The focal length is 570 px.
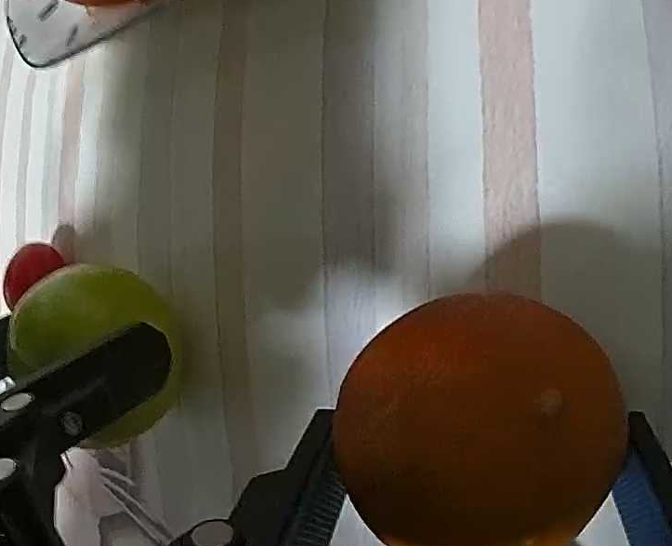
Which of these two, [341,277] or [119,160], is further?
[119,160]

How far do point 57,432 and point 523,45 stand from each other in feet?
0.453

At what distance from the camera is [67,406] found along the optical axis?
117 millimetres

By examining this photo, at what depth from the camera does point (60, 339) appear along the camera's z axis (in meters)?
0.154

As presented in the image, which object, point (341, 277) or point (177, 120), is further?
point (177, 120)

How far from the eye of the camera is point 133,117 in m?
0.201

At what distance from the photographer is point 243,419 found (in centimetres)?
17.6

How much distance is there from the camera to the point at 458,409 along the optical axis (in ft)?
0.291

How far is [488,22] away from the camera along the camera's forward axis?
0.433 feet

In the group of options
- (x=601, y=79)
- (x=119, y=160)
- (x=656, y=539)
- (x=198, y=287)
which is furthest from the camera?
(x=119, y=160)

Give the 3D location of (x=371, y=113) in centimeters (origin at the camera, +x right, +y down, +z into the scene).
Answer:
(0.8, -4.2, 14.9)

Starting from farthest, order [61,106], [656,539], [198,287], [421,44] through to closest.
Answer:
1. [61,106]
2. [198,287]
3. [421,44]
4. [656,539]

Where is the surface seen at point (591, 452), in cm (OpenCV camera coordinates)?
(4.1, 3.0, 8.6)

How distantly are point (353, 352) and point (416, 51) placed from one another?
8.0 centimetres

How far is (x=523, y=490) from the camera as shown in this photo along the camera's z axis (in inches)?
3.33

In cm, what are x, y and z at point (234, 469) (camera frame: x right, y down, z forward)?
(-3.5, 6.2, 17.9)

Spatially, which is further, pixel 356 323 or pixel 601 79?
pixel 356 323

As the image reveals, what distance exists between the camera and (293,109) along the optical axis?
0.533 ft

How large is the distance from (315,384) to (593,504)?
8.8 cm

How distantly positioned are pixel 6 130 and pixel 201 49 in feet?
0.499

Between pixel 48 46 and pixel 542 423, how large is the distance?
0.216 meters

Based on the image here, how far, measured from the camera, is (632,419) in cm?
10.1

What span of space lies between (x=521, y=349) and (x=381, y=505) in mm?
36
